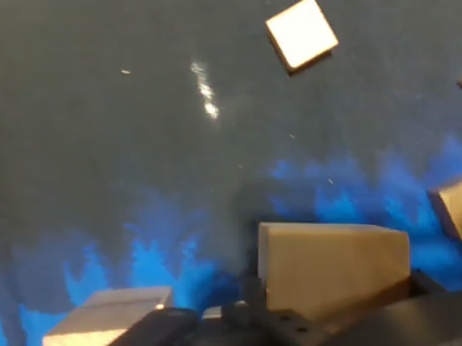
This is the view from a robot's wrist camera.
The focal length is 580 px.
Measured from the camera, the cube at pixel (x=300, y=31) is 34.1 centimeters away.
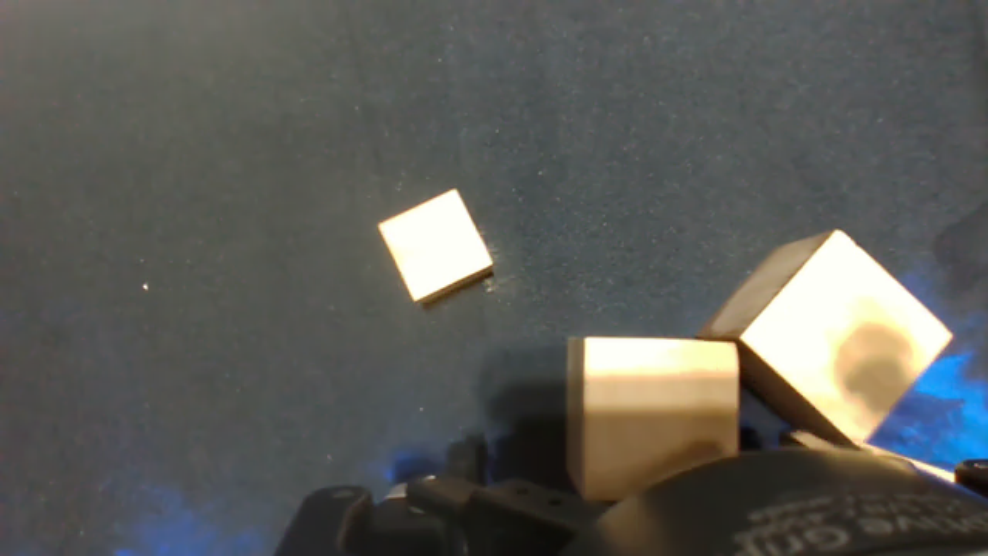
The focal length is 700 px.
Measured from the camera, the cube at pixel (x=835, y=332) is 22.2 centimeters away.
